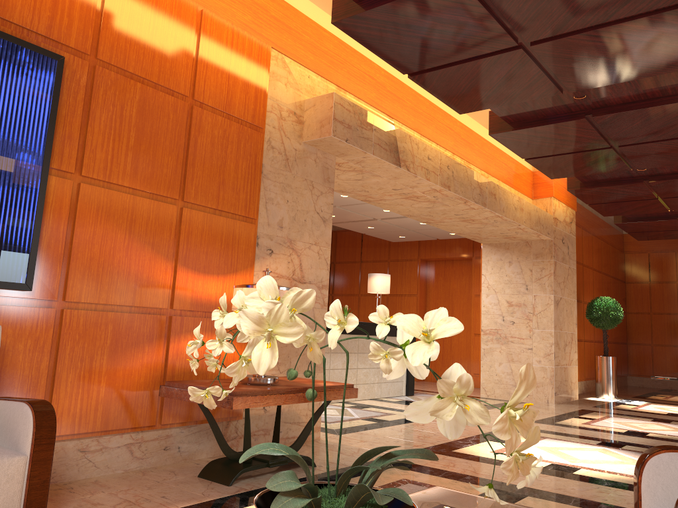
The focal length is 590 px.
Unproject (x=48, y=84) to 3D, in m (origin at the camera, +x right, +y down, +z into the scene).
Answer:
(-1.76, -0.88, 3.55)

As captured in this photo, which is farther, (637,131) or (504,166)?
(504,166)

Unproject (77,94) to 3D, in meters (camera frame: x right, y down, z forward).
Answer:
(-1.67, -0.87, 3.75)

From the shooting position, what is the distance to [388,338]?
9341 mm

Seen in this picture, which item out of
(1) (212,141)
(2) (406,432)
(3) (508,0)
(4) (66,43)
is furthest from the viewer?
(2) (406,432)

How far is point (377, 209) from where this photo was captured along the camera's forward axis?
9.33 metres

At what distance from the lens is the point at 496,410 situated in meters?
8.36

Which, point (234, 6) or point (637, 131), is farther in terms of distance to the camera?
point (637, 131)

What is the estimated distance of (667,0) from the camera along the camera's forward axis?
3905 millimetres

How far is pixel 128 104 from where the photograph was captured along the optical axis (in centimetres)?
403

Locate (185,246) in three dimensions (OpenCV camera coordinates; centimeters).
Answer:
(-114, 12, 434)

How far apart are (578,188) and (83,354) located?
7.44 m

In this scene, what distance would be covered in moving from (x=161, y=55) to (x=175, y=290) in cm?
172

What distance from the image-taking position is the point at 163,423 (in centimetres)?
410

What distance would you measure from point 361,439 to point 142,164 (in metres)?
3.24

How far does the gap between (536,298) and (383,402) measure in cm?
342

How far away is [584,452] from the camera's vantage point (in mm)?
5466

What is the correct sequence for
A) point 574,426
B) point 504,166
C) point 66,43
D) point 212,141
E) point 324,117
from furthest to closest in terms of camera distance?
1. point 504,166
2. point 574,426
3. point 324,117
4. point 212,141
5. point 66,43

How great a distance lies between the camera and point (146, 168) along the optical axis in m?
4.12

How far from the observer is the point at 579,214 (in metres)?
12.7

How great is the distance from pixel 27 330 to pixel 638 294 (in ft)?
50.6

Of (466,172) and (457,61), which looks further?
(466,172)

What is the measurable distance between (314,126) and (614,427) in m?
5.29
